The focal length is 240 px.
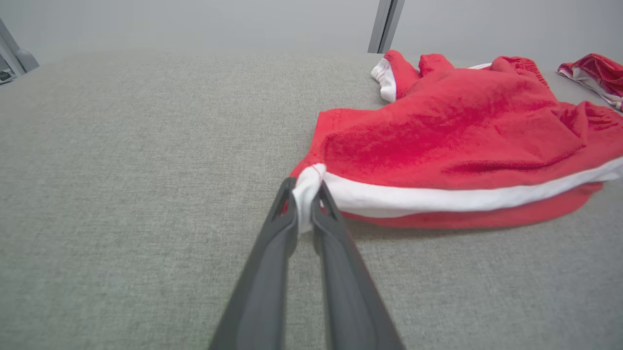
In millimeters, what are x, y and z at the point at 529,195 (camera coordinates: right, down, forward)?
(143, 17, 151)

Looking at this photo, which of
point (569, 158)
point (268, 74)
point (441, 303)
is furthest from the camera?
point (268, 74)

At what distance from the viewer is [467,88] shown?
0.167m

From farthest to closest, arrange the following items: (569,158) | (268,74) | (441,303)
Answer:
1. (268,74)
2. (569,158)
3. (441,303)

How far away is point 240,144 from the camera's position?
19.7cm

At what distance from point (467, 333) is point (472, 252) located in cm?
4.9

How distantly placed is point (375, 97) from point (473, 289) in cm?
19.2

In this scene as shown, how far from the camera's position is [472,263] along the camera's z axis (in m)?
0.147

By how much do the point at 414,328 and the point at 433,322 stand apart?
0.039 feet

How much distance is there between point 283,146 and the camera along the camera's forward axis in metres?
0.197

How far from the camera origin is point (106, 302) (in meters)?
0.118

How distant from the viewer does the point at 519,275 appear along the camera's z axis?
0.476 feet

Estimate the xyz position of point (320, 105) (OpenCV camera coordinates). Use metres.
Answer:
(0.011, -0.065, 0.241)

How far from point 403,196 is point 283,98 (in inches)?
6.44

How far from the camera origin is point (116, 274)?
0.126 meters

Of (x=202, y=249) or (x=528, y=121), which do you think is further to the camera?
(x=528, y=121)

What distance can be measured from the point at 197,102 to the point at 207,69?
0.080m

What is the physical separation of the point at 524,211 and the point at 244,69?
30.8 cm

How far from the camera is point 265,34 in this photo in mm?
619

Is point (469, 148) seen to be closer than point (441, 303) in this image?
No

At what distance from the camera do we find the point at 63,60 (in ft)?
1.031

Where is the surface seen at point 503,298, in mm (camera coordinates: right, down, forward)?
(114, 76, 136)

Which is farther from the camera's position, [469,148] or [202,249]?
[469,148]
